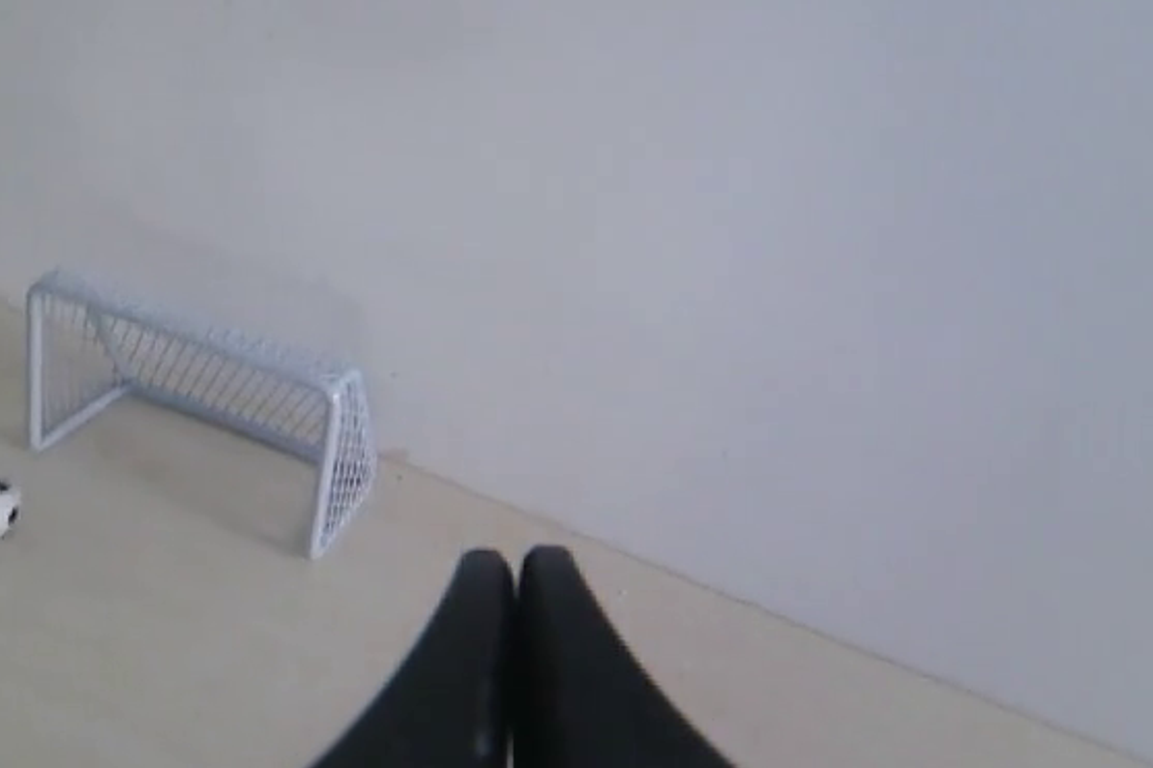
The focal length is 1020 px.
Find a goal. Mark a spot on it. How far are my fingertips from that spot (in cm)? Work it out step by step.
Where the fingertips would meet: at (522, 620), depth ~ 12.0 cm
Goal: at (104, 348), depth ~ 69.4 cm
Forward = object depth - fingertip depth = 69.4 - 12.0 = 57.4 cm
Right of the fingertips ~ -28.5 cm
Down from the fingertips ~ -3.2 cm
Distance = sqrt(forward**2 + right**2 + down**2) = sqrt(57.4**2 + (-28.5)**2 + (-3.2)**2) = 64.2 cm
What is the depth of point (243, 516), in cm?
65.1
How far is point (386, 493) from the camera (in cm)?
69.8
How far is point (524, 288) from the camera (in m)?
0.63
